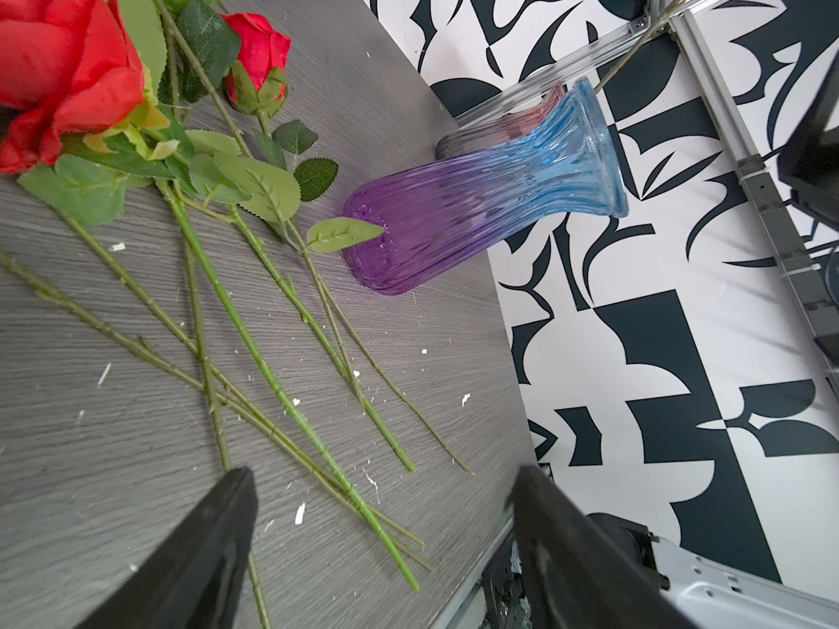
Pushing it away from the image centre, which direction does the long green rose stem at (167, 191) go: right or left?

left

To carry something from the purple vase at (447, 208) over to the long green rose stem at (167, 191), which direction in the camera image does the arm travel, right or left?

left

